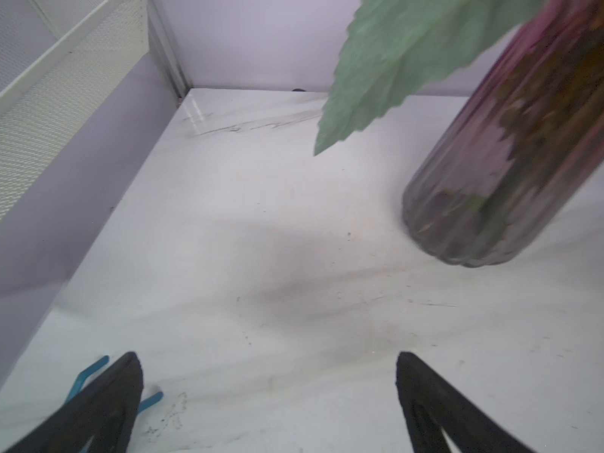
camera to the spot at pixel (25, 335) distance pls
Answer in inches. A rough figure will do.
roughly 10 in
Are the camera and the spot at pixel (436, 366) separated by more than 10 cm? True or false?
true
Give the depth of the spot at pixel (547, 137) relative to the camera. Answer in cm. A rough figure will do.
roughly 15 cm
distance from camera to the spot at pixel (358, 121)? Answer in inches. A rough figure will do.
roughly 4 in
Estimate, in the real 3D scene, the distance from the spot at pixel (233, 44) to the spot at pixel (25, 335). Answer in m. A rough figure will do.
roughly 0.45 m
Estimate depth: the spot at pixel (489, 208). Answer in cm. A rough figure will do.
roughly 20 cm
